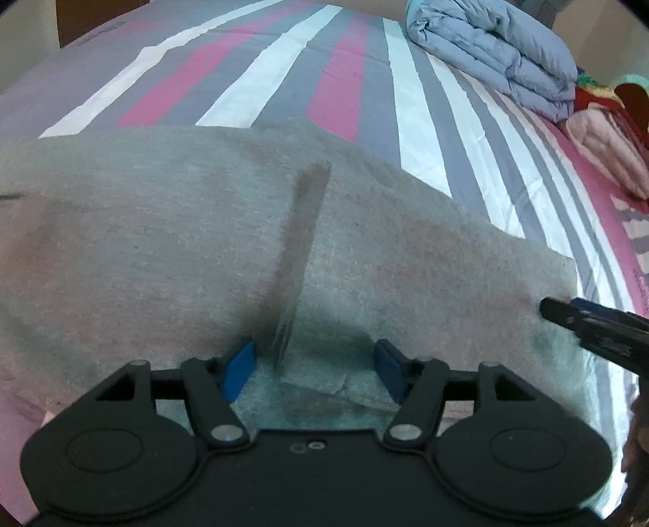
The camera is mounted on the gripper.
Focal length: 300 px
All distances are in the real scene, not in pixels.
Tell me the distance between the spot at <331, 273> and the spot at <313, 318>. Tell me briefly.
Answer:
roughly 1.1 in
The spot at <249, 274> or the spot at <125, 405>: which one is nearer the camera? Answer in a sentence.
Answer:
The spot at <125, 405> sits closer.
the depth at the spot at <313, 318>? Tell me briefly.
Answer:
Close to 6.0 in.
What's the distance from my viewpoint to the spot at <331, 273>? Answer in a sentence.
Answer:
The camera is 6.4 in from the spot at <331, 273>.
